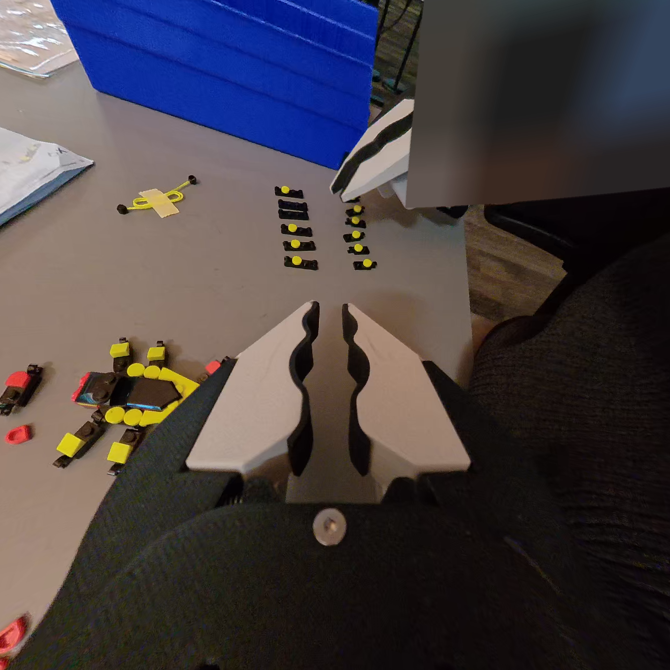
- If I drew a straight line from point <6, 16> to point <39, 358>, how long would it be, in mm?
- Estimated: 443 millimetres.
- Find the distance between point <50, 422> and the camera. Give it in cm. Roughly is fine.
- Around 15 centimetres.
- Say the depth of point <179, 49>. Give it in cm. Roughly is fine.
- Approximately 25 centimetres.
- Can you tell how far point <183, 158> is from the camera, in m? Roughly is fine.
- That's 0.27 metres.
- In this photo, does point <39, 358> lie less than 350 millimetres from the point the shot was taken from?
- Yes
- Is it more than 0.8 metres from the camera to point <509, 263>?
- Yes
